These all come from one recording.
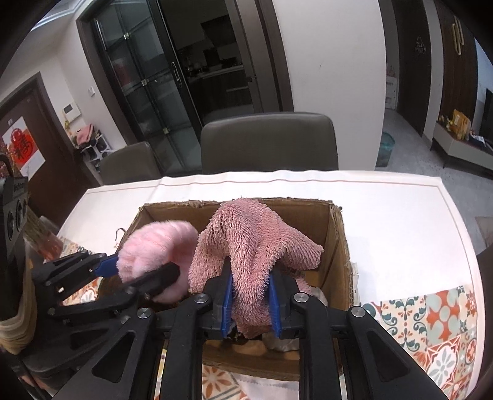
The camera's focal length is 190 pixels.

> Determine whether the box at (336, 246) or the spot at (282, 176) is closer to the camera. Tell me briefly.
The box at (336, 246), by the look of it.
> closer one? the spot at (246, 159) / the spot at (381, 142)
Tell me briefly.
The closer one is the spot at (246, 159).
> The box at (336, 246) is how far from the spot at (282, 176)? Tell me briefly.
That's roughly 29.5 cm.
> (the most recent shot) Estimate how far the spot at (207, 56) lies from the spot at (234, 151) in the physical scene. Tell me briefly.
Somewhere around 341.4 cm.
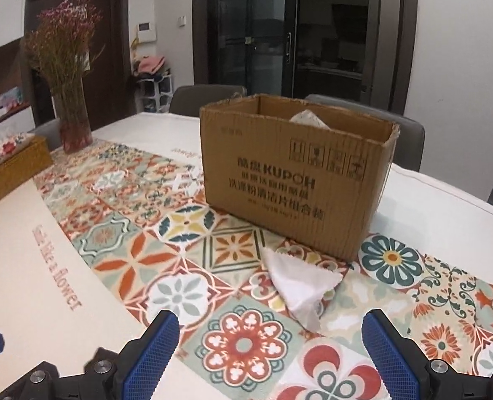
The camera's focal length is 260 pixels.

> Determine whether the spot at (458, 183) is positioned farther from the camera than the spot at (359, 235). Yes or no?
Yes
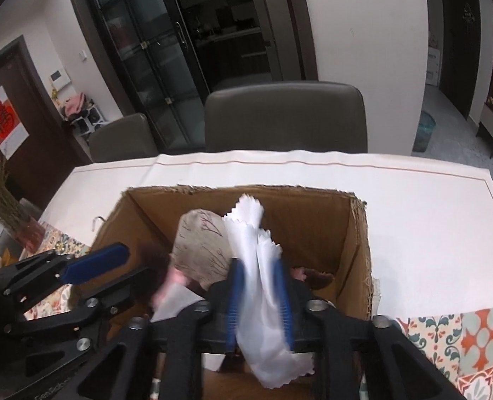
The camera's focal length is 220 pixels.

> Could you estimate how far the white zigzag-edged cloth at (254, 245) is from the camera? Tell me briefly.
Estimated at 12.4 cm.
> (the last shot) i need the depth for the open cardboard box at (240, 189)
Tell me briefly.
Maybe 17.2 cm.
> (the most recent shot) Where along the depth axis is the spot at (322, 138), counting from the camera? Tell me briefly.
Close to 41.5 cm.
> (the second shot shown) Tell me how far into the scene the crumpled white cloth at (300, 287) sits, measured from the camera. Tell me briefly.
About 24.7 cm.
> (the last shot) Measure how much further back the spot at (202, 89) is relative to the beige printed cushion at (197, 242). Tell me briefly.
Around 114.3 cm, I think.
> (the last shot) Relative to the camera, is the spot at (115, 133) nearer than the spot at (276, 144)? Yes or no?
No
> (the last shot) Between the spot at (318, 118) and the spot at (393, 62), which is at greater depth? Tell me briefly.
The spot at (393, 62) is the farther one.
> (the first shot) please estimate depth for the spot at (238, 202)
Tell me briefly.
Around 12.3 cm.
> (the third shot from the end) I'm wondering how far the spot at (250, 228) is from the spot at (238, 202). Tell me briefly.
Looks like 2.1 cm.
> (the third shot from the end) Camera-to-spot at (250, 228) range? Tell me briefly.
Somewhere near 11.2 cm.
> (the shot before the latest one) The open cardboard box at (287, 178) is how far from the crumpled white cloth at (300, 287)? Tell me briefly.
My estimate is 11.9 cm.
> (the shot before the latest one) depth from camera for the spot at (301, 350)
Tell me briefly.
Maybe 20.1 cm.
